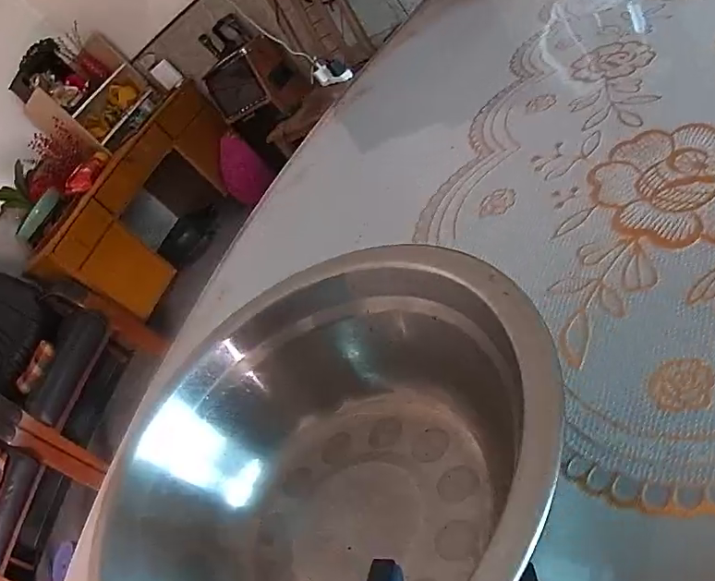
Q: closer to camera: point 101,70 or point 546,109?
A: point 546,109
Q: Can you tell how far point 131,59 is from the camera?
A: approximately 2.84 meters
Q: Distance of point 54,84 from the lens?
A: approximately 2.68 meters
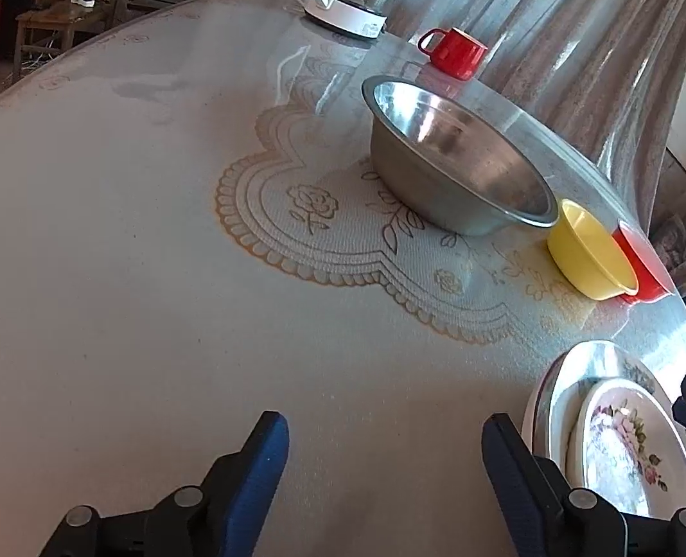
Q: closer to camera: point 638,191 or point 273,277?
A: point 273,277
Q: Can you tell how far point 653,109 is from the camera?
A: approximately 1.41 meters
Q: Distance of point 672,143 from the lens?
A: approximately 1.77 meters
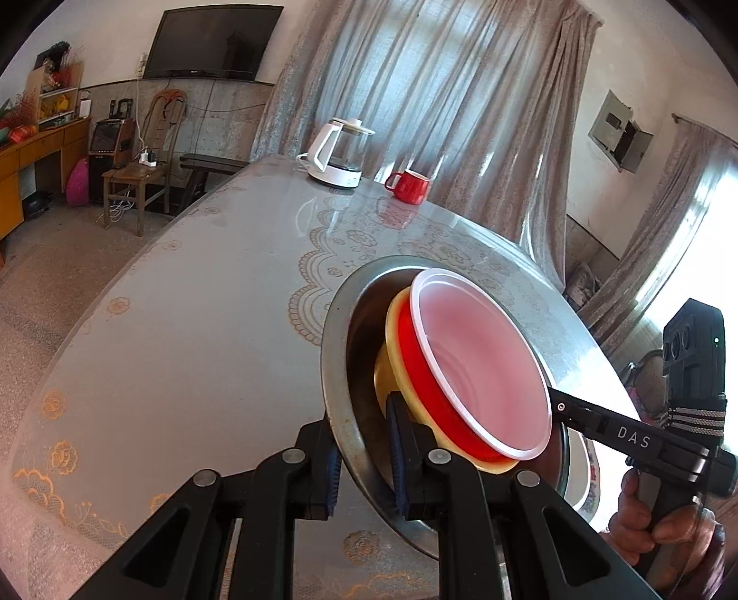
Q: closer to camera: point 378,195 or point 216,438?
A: point 216,438
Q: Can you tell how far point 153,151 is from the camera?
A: approximately 1.51 meters
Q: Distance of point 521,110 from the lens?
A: approximately 1.47 meters
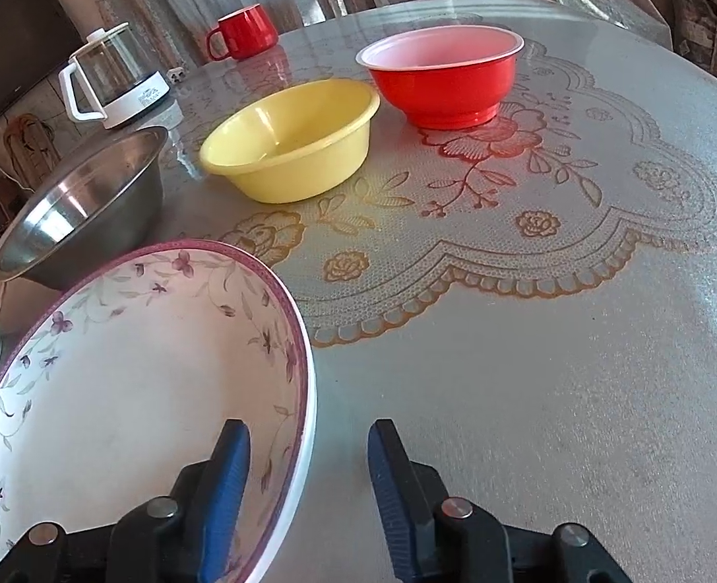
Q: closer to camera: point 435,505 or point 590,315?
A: point 435,505
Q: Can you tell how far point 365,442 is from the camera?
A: approximately 0.13 meters
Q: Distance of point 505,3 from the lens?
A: approximately 0.52 meters
